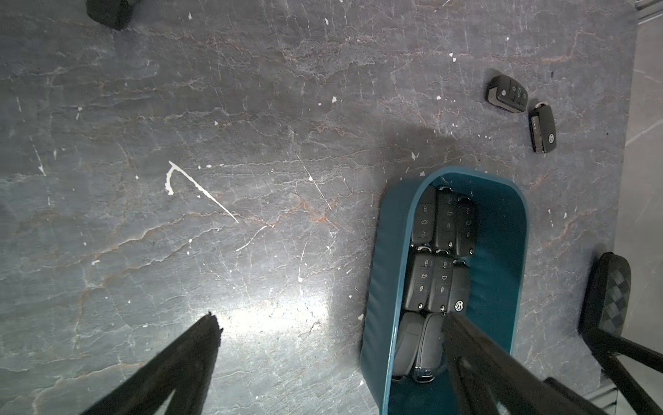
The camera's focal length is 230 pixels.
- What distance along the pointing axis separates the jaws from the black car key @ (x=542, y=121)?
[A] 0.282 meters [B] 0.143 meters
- [A]
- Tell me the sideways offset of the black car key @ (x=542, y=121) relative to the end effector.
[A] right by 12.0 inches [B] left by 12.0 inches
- [A]
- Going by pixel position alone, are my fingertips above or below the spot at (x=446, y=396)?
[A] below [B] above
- [B]
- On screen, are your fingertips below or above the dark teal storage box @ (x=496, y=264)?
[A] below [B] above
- [A]
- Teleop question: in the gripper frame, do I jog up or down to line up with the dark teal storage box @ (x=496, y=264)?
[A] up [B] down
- [B]
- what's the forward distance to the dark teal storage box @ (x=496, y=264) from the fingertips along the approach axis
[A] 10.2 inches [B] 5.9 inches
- [B]
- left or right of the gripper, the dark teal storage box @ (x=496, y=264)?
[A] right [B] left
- [A]
